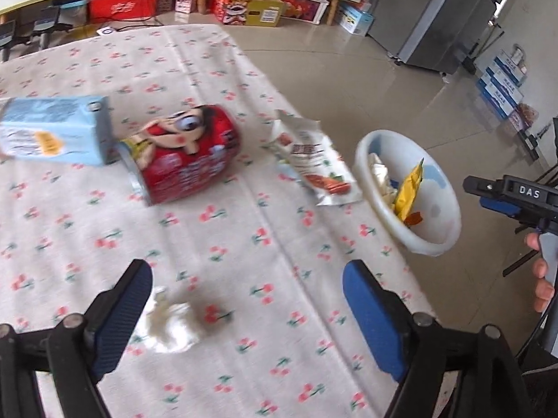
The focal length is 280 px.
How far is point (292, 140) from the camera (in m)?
0.25
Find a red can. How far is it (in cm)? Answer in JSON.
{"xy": [186, 158], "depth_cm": 18.1}
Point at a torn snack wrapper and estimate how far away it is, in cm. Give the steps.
Location: (314, 159)
Opposite edges: (275, 114), (353, 202)
Span in the image = sqrt((353 - 275)^2 + (202 - 114)^2) = 118 px
Actual span: about 10.8 cm
Depth = focal length * actual span / span in the image = 280 * 10.8 / 118 = 25.6 cm
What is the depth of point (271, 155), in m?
0.25
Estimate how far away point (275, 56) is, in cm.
97.5
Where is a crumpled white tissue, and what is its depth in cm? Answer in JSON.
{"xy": [170, 323], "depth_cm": 14.6}
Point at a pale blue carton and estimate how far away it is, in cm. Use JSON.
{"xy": [50, 130], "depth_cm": 16.3}
